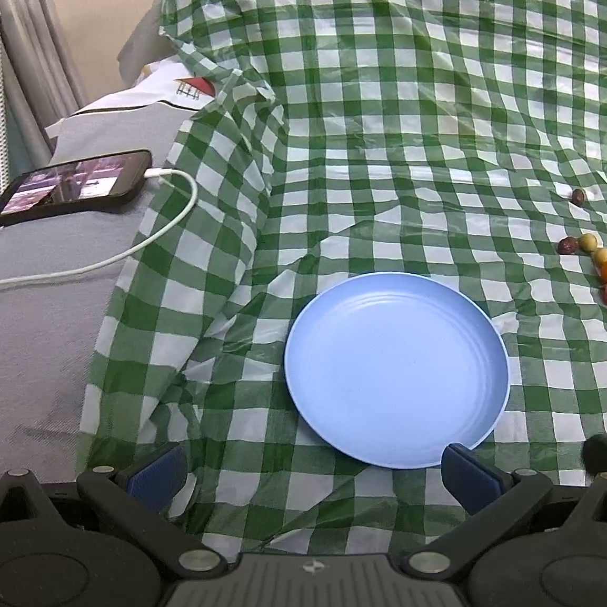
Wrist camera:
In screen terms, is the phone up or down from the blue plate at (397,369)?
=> up
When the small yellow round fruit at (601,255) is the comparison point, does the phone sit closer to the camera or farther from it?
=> closer
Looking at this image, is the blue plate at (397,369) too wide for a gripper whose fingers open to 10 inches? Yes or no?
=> no
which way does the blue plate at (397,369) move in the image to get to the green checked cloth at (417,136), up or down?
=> up
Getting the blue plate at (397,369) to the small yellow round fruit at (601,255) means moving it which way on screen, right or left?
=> right
